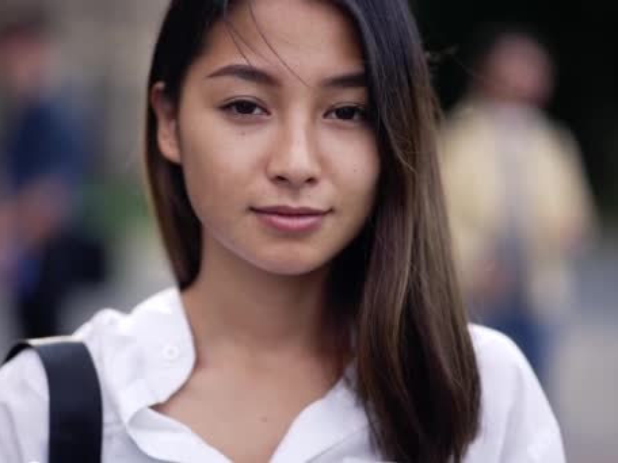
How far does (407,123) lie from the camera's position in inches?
93.3

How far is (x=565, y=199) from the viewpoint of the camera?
6861mm

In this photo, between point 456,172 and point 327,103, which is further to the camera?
point 456,172

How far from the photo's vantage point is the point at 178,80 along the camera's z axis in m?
2.42

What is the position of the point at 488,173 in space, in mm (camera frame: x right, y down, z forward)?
(838, -269, 6653)

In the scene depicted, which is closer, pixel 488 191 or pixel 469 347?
pixel 469 347

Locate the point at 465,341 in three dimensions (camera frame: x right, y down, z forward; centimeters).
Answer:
(27, 19, 243)

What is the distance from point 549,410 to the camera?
8.11 ft

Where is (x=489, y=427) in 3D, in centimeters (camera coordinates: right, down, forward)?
(31, 33, 242)

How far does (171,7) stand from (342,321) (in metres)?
0.64

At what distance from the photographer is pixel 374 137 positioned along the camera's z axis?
2358 millimetres

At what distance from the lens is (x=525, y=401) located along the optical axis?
245cm

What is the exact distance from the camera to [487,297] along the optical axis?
21.9 feet

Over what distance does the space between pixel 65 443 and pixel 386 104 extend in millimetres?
755

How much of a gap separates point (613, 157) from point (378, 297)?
21863 mm

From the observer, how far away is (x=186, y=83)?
2393 mm

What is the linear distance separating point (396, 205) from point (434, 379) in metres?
0.30

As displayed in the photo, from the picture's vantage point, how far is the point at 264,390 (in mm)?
2462

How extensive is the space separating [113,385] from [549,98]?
819 inches

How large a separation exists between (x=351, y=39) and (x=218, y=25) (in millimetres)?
222

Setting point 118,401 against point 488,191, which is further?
point 488,191
